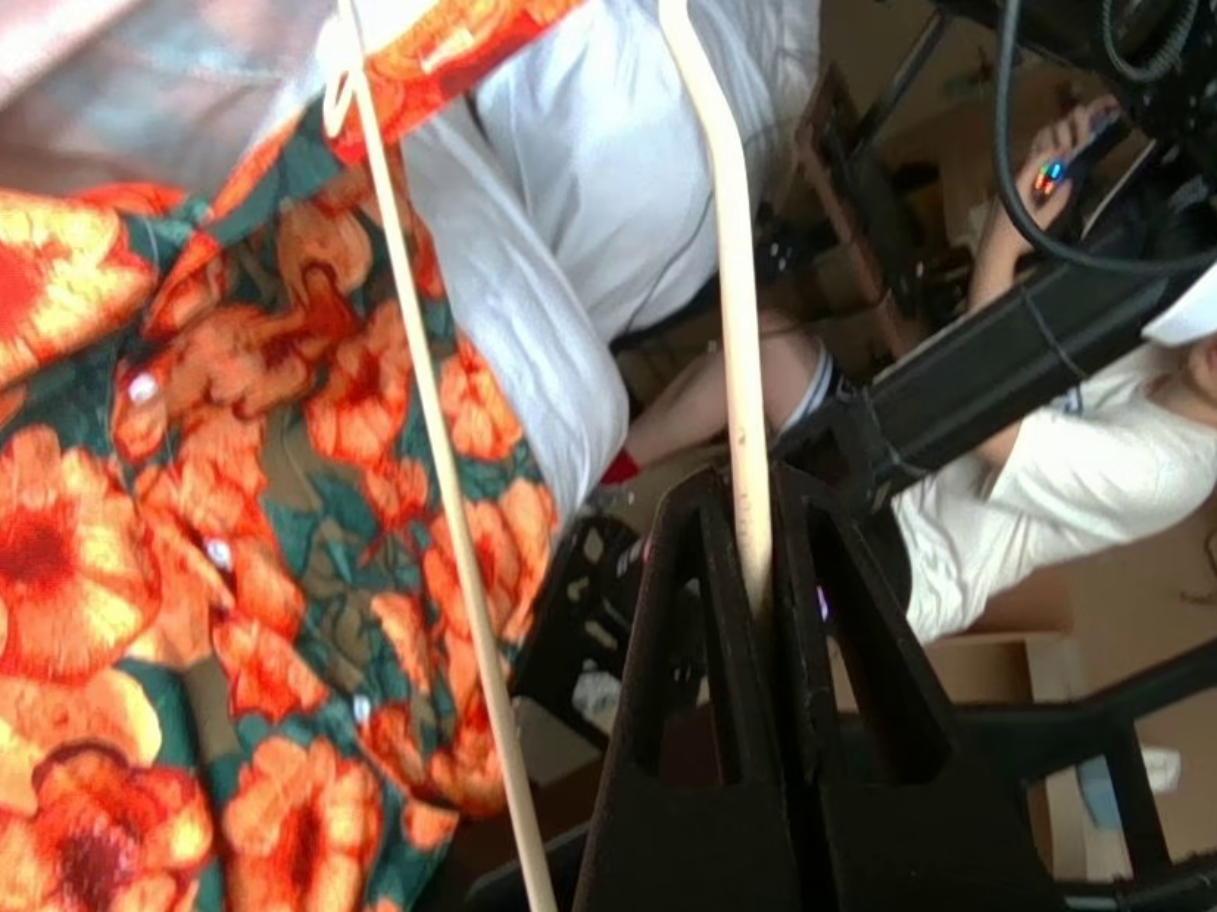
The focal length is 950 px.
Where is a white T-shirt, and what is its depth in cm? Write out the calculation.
Location: (1108, 453)
Edges: (911, 586), (1185, 418)
Size in the image = √((1185 − 911)² + (586 − 418)²) = 321 px
Real size ≈ 44.2 cm
Depth = focal length × real size ÷ size in the image = 950 × 44.2 ÷ 321 = 130.8 cm
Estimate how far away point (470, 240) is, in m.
0.743
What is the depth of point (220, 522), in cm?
46.8
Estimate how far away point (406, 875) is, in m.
0.506
